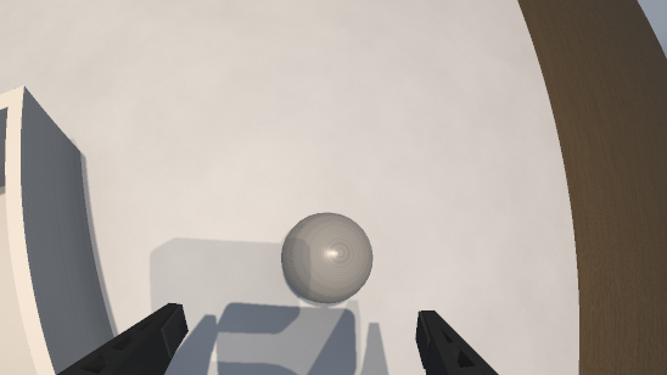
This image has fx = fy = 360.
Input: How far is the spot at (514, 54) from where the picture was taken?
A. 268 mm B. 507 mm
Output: A
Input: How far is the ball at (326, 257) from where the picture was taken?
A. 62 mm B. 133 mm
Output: B
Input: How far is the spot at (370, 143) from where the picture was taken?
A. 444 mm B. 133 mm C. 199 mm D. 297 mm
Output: C
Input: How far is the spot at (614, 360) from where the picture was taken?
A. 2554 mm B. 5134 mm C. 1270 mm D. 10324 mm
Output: C
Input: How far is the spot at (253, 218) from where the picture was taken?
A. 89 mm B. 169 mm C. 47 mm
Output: B
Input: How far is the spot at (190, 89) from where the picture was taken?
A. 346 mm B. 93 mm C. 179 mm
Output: C
